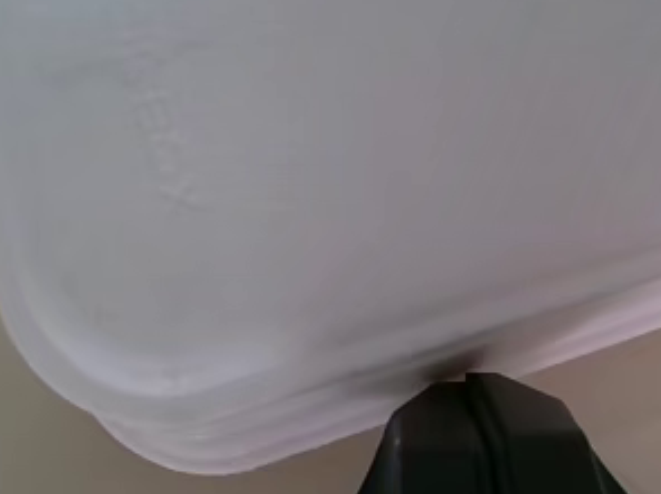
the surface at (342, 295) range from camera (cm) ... 8
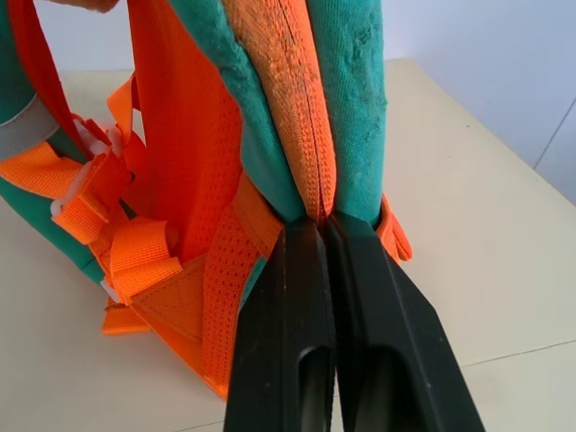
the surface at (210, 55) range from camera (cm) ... 7
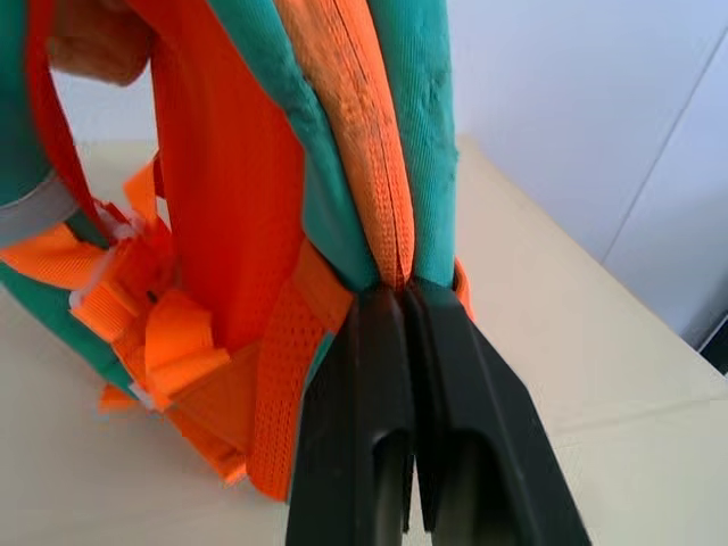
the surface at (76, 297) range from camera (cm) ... 18
